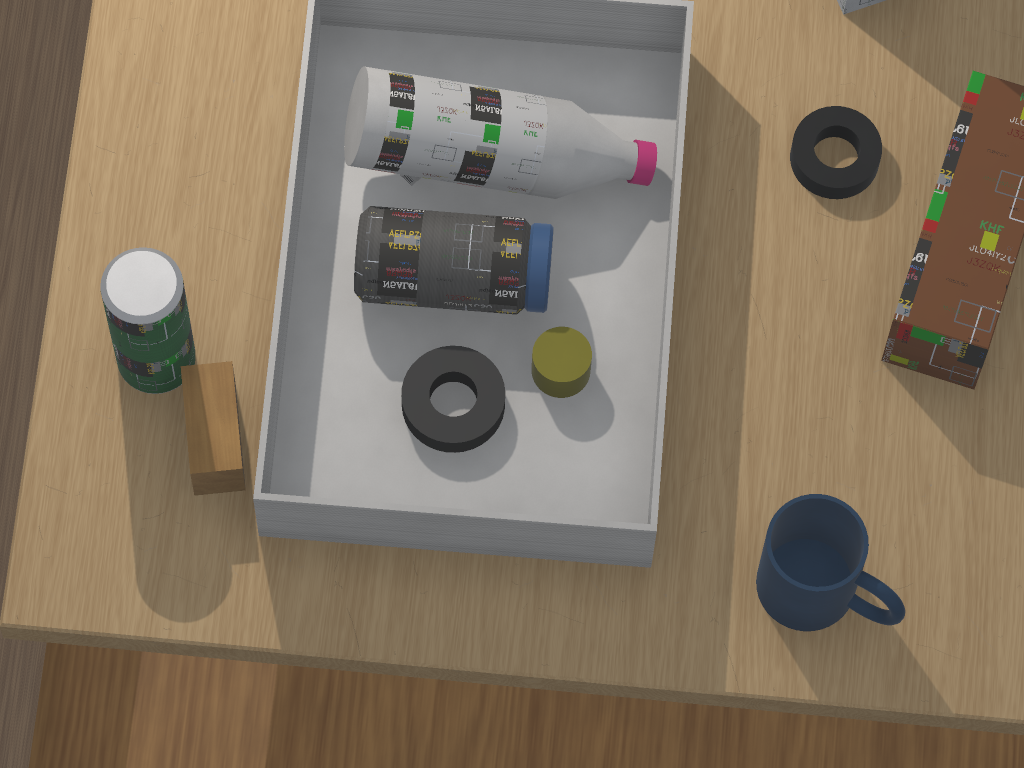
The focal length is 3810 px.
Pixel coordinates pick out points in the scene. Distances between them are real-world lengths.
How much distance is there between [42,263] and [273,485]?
0.689 meters

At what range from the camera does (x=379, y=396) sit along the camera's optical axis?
2.554 metres

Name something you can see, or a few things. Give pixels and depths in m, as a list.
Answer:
- cylinder [561, 362]: 2.533 m

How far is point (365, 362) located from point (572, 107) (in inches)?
8.70

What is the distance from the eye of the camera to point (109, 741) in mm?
3368

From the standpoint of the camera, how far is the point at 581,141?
255.6 centimetres

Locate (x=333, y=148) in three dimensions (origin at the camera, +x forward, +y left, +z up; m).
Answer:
(2.619, 0.123, 0.162)

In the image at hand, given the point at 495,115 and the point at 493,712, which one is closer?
the point at 495,115

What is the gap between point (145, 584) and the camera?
8.228 ft

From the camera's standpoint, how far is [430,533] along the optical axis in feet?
8.161

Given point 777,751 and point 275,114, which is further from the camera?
point 777,751

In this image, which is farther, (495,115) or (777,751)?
(777,751)

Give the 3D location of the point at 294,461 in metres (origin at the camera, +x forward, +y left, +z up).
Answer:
(2.537, 0.145, -0.052)

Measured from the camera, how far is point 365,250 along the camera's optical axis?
252.3 cm

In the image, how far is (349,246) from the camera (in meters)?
2.593

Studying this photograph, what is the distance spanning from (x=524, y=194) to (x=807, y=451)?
264 mm

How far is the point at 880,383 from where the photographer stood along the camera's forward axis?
256.6 cm

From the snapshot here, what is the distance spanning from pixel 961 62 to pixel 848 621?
0.417 m
